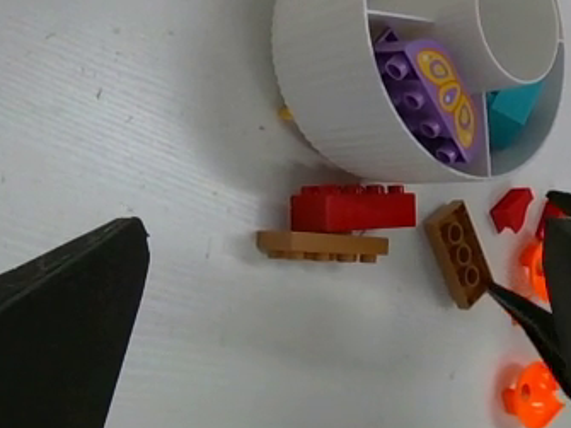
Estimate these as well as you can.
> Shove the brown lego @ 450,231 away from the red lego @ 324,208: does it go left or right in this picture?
right
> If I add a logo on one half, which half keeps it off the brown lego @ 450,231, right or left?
left
